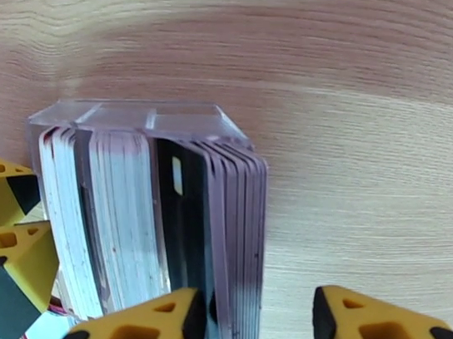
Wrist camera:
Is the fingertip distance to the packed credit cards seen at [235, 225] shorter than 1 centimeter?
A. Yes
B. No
B
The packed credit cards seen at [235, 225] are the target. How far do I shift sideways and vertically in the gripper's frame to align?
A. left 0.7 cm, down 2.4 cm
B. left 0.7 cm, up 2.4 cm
B
